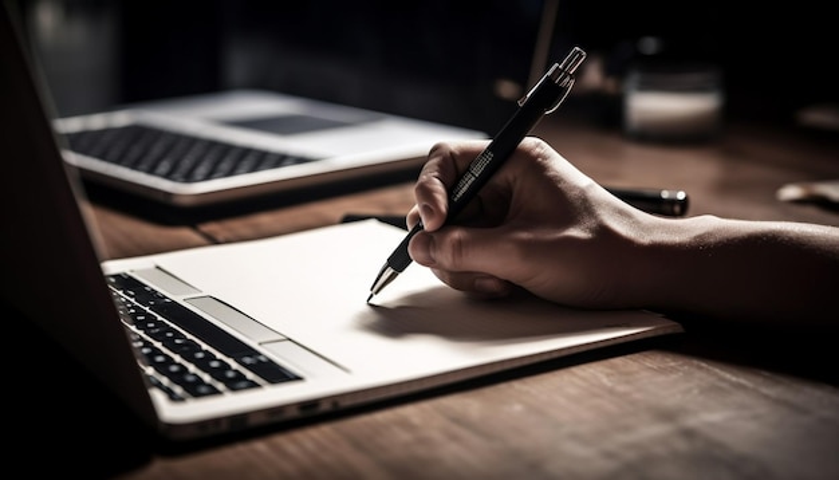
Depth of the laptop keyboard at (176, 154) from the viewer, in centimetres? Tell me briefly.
The depth of the laptop keyboard at (176, 154) is 103.0 cm.
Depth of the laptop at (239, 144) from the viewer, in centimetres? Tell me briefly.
The depth of the laptop at (239, 144) is 106.0 cm.
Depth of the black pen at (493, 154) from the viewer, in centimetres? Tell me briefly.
The depth of the black pen at (493, 154) is 76.6 cm.
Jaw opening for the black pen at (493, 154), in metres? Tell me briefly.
The black pen at (493, 154) is approximately 0.010 m in width.
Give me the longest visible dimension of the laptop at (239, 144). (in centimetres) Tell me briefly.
The span of the laptop at (239, 144) along its longest direction is 28.2 cm.
